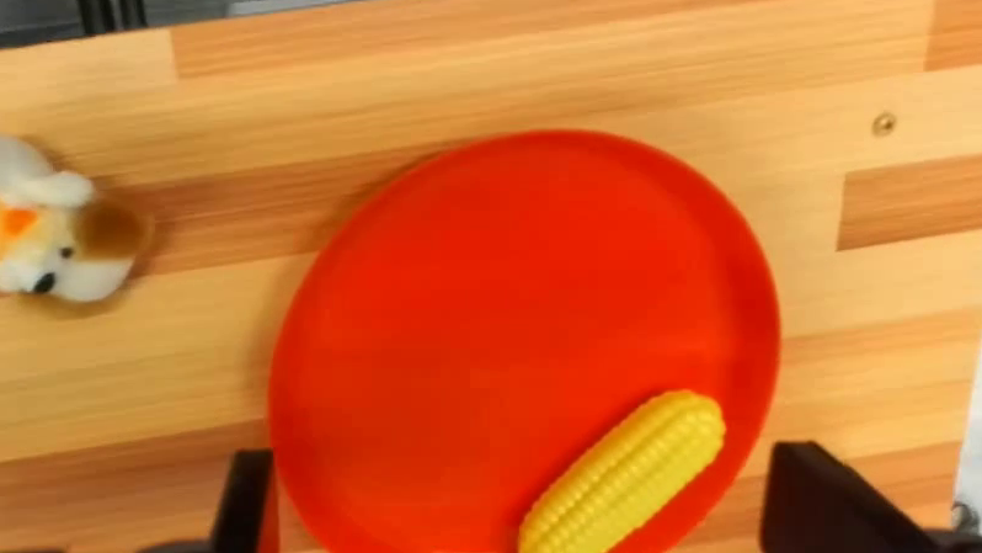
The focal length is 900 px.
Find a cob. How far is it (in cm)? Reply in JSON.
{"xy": [619, 484], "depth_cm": 34.0}
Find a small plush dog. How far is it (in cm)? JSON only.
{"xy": [33, 226], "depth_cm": 26.5}
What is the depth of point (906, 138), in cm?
32.9
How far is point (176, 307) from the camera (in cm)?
31.4
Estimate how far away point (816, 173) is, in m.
0.33
